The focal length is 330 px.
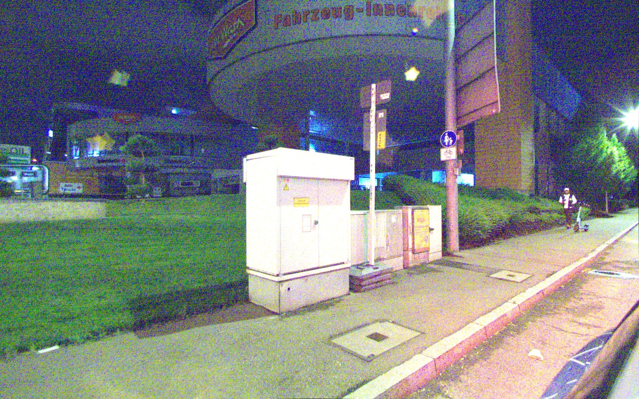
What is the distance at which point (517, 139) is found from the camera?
2405 cm

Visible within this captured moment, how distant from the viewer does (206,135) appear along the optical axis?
50.5 meters

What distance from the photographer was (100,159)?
158ft

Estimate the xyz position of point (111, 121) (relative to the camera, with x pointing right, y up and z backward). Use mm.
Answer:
(-29304, 10242, -47632)

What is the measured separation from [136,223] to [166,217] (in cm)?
135

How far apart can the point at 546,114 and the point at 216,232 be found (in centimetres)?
3948

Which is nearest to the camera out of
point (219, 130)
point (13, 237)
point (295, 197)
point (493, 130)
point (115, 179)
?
point (295, 197)

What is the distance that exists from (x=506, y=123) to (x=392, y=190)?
13.7 meters

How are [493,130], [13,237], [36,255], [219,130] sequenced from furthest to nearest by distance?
[219,130], [493,130], [13,237], [36,255]

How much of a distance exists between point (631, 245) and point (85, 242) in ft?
47.0

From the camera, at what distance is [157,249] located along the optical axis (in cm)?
564

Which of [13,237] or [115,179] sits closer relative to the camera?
[13,237]

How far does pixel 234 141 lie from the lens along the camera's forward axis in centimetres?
5290

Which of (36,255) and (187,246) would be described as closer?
(36,255)

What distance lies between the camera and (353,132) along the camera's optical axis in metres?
50.5

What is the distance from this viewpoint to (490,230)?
1131 centimetres

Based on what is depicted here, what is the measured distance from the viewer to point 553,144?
35332 mm

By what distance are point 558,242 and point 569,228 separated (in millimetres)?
6221

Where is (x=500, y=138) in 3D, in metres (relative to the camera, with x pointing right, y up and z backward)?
(13.96, 4.17, -24.88)

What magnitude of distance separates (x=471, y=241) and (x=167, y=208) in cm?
913

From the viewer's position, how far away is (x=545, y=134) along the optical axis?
34.8m

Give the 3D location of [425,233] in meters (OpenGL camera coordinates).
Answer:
(2.30, -0.77, -6.90)

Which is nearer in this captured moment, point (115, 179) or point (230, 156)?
point (230, 156)
